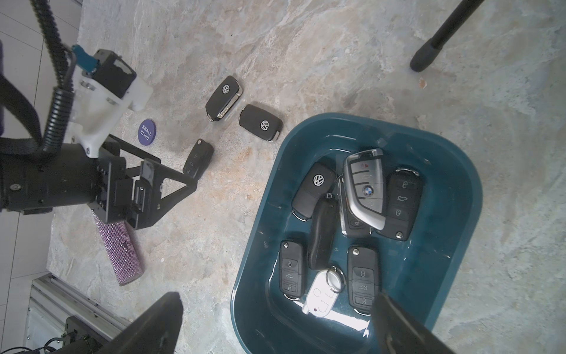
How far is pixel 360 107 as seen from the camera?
0.24m

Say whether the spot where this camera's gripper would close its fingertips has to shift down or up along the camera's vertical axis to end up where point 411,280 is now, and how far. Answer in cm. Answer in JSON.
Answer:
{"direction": "down", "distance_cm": 3.5}

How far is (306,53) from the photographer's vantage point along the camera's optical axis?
27.5 centimetres

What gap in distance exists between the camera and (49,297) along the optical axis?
0.51 metres

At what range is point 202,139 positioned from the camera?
32.2cm

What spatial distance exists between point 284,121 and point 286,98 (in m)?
0.03

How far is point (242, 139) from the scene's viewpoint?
1.018 feet

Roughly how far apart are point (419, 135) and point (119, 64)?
28.5 centimetres

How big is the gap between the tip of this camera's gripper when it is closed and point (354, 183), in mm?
150

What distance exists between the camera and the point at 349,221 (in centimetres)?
21.8

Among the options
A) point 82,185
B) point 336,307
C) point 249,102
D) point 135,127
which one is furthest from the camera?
point 135,127

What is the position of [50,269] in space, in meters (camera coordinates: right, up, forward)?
(-0.603, -0.204, 0.530)

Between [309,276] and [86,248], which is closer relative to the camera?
[309,276]

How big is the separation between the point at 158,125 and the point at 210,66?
5.99 inches

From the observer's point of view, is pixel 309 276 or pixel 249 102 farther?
pixel 249 102

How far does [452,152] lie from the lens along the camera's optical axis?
0.15 metres

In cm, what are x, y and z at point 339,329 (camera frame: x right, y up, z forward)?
(7.7, -15.7, 23.5)

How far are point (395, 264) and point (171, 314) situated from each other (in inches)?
8.68

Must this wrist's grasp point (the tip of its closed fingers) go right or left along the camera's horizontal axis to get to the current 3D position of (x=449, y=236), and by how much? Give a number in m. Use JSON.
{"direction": "right", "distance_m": 0.141}

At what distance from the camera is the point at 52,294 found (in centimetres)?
50.1

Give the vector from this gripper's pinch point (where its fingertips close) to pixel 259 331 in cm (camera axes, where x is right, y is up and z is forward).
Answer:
(-1.8, -10.6, 13.7)

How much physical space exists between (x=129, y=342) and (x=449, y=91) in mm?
306

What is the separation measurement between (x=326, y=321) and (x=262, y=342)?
0.262 ft

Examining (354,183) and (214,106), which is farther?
(214,106)

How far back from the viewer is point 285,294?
0.819ft

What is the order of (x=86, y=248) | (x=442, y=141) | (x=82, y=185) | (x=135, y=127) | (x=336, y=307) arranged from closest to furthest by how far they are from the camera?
(x=442, y=141) < (x=82, y=185) < (x=336, y=307) < (x=135, y=127) < (x=86, y=248)

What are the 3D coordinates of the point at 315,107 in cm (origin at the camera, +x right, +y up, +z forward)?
(5.5, 9.9, 26.6)
